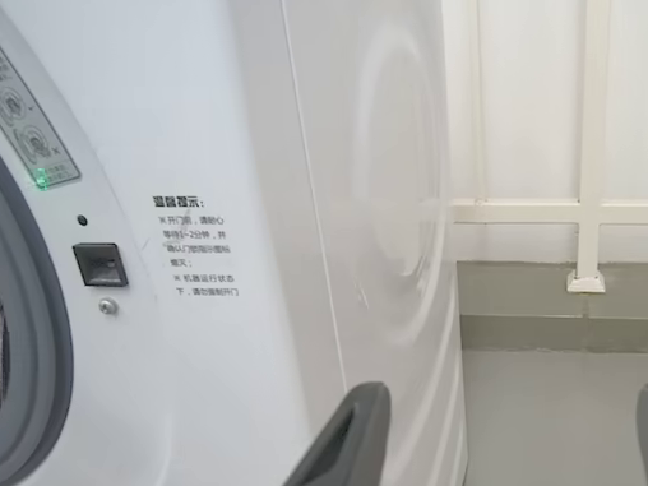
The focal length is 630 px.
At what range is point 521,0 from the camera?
1.211 metres

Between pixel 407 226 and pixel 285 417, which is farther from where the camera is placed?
pixel 407 226

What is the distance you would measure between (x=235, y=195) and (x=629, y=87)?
3.729 feet

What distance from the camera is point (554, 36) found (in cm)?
120.2

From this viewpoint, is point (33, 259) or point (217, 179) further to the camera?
point (33, 259)

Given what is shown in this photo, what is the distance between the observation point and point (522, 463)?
0.824 m

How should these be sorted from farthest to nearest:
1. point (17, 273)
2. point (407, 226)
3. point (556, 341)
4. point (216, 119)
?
point (556, 341), point (407, 226), point (17, 273), point (216, 119)

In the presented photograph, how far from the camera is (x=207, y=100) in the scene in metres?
0.277

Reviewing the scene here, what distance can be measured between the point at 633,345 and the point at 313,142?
94.3 centimetres

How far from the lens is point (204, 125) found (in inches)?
11.05

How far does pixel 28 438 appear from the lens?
1.333 ft

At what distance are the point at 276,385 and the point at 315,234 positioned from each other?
0.078 meters

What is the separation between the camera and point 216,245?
0.974 ft

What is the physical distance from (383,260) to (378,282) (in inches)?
0.79

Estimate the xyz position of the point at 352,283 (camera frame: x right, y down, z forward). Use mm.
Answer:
(16, 24, 384)

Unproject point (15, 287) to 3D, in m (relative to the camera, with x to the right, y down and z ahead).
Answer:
(-0.150, 0.025, 0.361)

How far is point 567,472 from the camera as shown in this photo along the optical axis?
0.789m

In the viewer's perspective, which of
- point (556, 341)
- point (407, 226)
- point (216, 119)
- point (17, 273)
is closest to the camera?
point (216, 119)

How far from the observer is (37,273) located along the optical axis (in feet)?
1.173

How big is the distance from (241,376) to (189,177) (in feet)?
0.313

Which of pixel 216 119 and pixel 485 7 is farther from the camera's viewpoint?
pixel 485 7

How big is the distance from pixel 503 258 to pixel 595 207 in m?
0.266

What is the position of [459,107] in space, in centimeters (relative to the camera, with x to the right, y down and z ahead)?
(26.9, -27.2, 129.7)
